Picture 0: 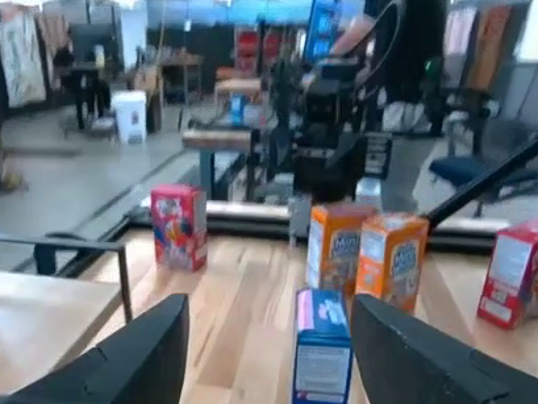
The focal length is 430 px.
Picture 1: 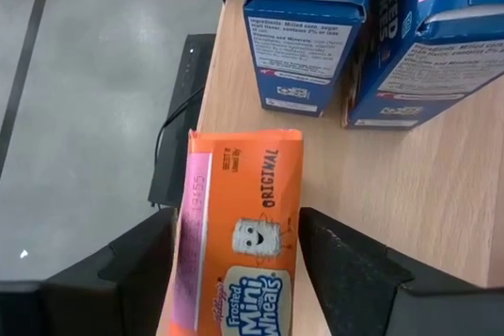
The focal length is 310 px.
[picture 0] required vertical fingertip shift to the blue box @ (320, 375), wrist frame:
Down by 14.7 cm.
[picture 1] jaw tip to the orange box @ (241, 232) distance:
2.3 cm.
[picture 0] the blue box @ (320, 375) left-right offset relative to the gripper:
Right by 5.1 cm.
